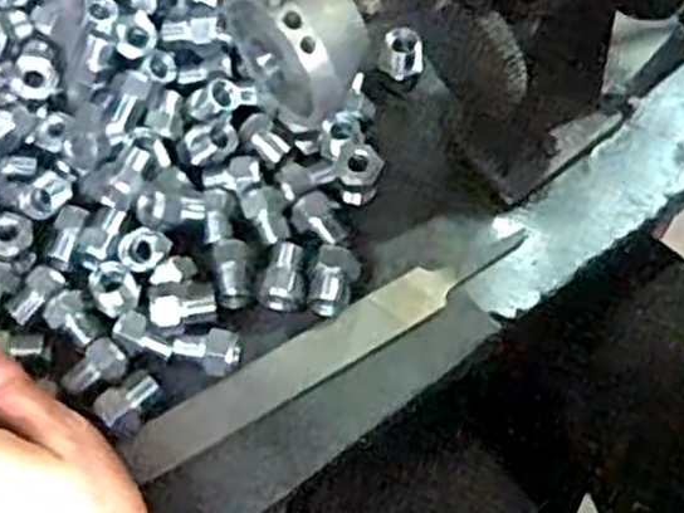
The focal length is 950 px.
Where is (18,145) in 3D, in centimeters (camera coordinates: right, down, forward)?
(-16.4, -5.6, 47.7)

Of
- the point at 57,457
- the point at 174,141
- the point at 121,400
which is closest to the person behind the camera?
the point at 57,457

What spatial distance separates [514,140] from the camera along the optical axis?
0.489 m

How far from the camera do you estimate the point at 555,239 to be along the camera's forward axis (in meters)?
0.474

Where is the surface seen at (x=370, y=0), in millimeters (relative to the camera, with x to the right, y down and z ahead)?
(10, -89, 329)

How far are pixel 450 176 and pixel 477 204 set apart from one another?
20 mm

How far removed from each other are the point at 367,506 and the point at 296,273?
220 millimetres

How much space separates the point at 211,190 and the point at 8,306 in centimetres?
11.0

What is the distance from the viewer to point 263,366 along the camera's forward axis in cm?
43.8

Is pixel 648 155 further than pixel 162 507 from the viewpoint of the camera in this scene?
Yes

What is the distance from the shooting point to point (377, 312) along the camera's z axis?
0.450 metres

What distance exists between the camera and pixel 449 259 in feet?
1.545

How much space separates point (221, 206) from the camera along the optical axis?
0.461m

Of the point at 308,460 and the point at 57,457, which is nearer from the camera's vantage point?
the point at 57,457

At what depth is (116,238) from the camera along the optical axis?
44.1 cm

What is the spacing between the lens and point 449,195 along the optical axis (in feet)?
1.581

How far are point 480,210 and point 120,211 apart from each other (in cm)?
17.9

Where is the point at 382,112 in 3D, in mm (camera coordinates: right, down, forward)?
(21, -74, 488)

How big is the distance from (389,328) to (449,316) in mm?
30

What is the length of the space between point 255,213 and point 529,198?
13.9 cm

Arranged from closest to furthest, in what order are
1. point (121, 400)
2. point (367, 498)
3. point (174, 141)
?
point (121, 400) < point (174, 141) < point (367, 498)

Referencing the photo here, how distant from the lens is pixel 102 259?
0.436 meters

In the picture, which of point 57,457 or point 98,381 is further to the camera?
point 98,381
